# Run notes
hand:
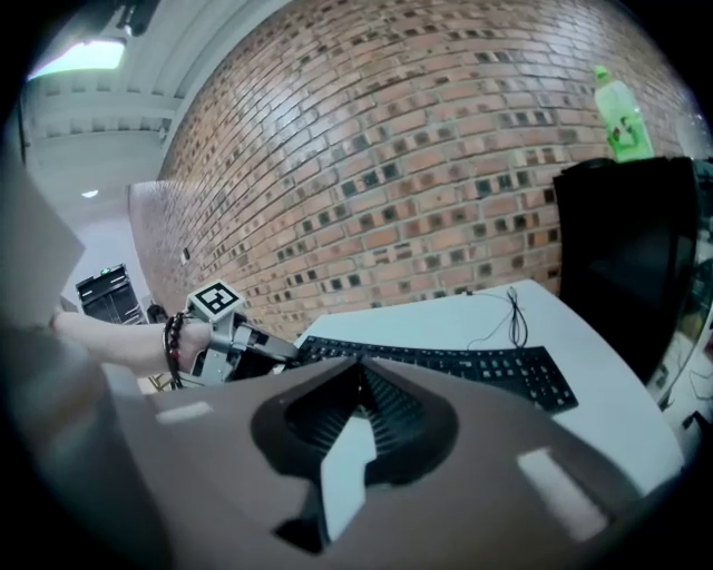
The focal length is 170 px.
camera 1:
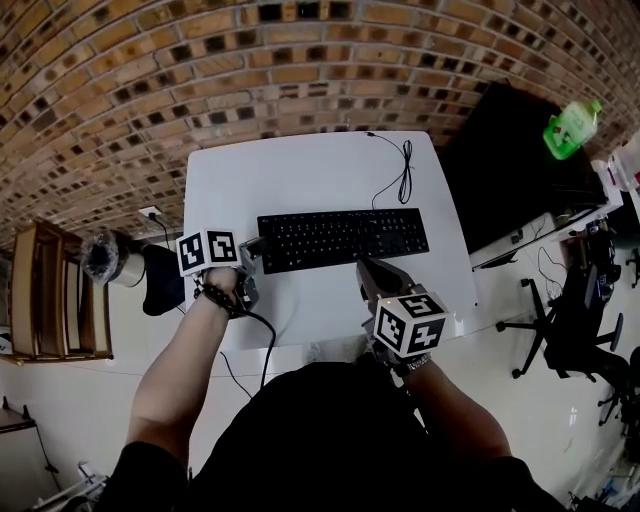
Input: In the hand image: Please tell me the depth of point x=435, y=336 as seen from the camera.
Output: About 373 millimeters.
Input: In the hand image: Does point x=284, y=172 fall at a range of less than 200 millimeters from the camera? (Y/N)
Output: N.
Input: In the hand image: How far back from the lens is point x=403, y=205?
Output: About 459 millimeters.
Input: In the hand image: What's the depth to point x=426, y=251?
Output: About 485 millimeters.
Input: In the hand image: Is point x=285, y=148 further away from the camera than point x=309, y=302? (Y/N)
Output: N.
